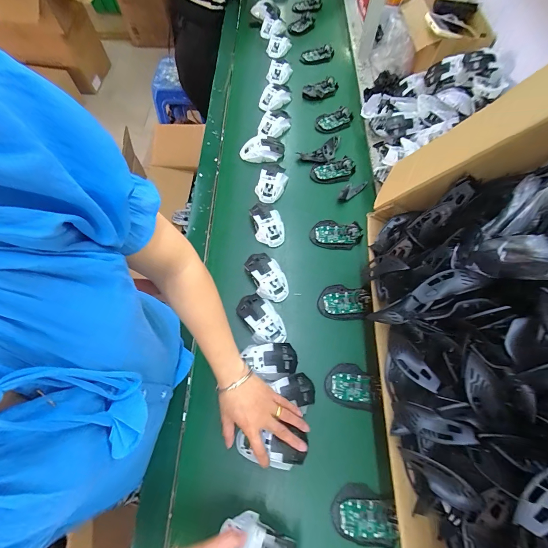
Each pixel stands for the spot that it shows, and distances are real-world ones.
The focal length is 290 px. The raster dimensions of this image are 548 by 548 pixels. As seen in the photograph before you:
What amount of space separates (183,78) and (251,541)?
62.10 inches

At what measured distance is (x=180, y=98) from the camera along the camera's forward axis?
4.278ft

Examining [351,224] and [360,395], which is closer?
[360,395]

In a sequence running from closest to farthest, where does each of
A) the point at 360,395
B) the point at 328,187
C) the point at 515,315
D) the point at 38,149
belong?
the point at 38,149 → the point at 515,315 → the point at 360,395 → the point at 328,187

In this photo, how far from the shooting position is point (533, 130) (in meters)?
0.344

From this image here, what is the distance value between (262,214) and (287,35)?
0.717m

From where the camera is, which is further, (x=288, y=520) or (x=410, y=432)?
(x=288, y=520)

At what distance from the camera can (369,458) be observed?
481 mm

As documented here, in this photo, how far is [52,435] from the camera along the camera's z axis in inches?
7.65

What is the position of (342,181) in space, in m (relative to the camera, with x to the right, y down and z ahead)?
(0.172, -0.232, 0.726)

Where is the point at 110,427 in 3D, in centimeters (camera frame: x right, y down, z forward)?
(-13.6, 12.8, 24.1)

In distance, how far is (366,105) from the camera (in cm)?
79.3

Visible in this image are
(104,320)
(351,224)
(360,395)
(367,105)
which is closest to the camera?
(104,320)

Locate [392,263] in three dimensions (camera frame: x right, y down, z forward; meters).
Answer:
(0.176, -0.015, 0.431)

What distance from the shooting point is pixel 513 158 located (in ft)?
1.256

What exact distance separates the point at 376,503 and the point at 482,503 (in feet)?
0.550

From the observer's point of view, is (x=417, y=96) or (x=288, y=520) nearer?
(x=288, y=520)

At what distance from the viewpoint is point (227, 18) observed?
1038 millimetres

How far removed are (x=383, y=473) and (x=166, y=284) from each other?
45.1 cm

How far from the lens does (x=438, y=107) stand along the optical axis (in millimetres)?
723

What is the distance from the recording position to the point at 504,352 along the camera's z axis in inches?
13.06

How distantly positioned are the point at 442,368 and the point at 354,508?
0.872ft

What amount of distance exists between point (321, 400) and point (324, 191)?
47.0 centimetres
